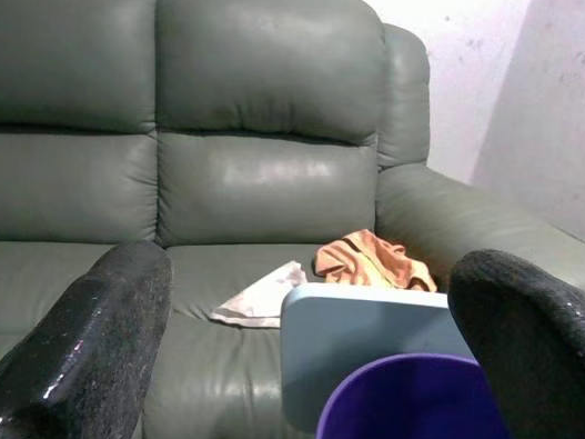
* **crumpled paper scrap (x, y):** x=255, y=296
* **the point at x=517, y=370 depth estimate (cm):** 8.0
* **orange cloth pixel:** x=374, y=260
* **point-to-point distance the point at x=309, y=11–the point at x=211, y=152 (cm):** 38.5
